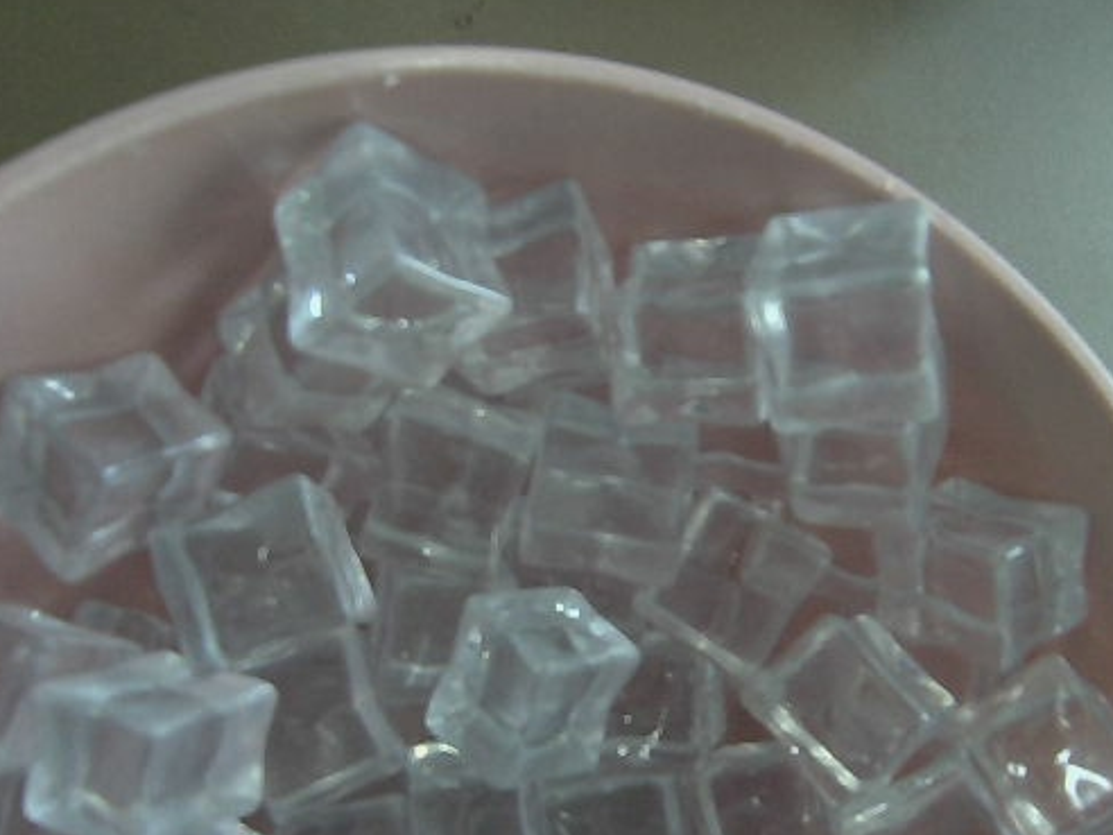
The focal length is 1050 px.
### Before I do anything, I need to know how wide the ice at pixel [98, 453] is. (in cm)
3.1 centimeters, roughly.

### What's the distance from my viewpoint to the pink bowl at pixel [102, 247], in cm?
It's about 14.5 centimeters away.

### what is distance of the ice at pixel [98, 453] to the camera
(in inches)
Somewhere near 5.9 inches.

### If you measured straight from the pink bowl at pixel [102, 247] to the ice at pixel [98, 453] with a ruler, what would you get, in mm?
Close to 29 millimeters.

